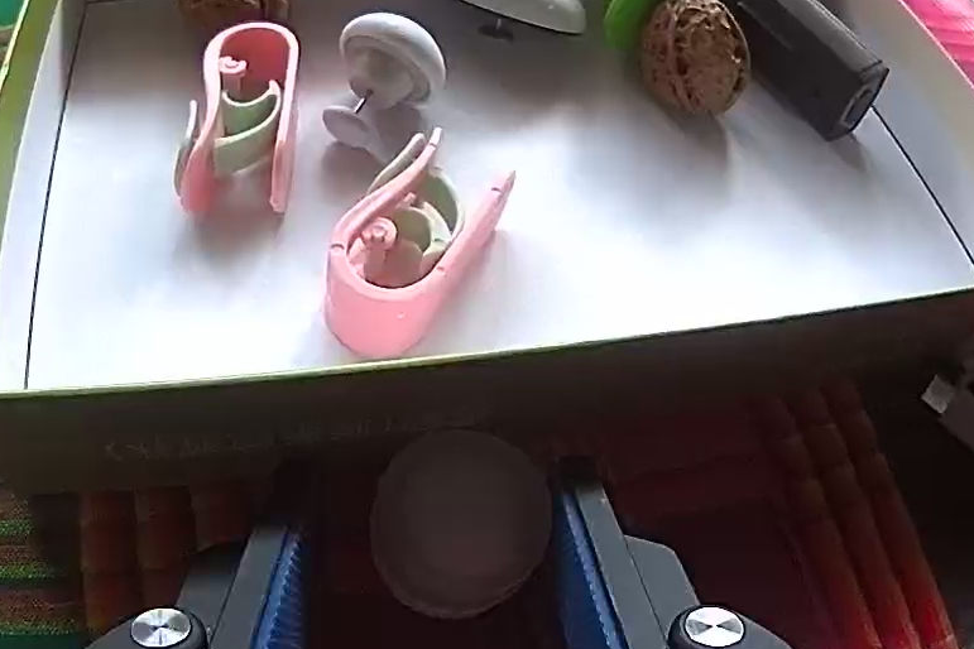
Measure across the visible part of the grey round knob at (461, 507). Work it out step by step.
True size: about 3.0 cm
Edge pixels: (461, 429), (461, 619)
Size in pixels = 619 - 429 = 190 px
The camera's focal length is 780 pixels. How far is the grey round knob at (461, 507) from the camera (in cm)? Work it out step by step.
Depth = focal length * true size / size in pixels = 780 * 3.0 / 190 = 12.3 cm
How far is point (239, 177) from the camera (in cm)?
16.4
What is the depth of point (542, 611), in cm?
12.2
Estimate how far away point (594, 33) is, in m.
0.21
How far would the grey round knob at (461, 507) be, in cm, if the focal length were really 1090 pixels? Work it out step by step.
Depth = focal length * true size / size in pixels = 1090 * 3.0 / 190 = 17.2 cm
